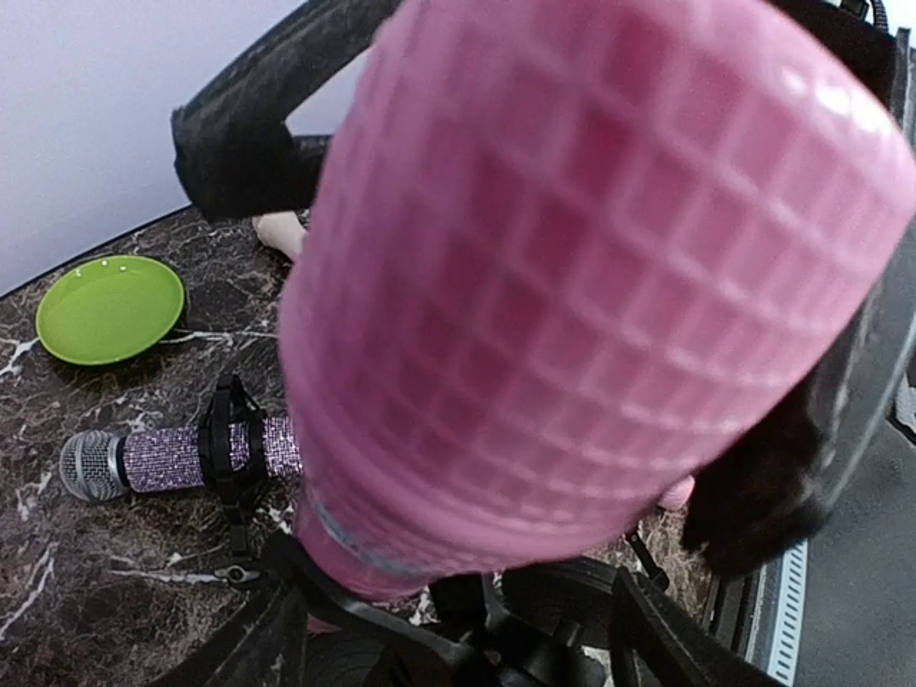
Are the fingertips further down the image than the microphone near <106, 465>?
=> yes
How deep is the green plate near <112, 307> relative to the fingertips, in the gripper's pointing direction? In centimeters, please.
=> 30.8 cm
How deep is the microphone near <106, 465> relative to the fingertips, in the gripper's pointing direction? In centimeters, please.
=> 13.8 cm
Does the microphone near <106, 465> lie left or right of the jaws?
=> left
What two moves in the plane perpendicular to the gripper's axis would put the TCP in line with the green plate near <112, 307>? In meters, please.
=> left: 0.321 m; down: 0.038 m
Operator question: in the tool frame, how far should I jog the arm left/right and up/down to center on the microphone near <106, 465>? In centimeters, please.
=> left: 21.9 cm; down: 8.6 cm
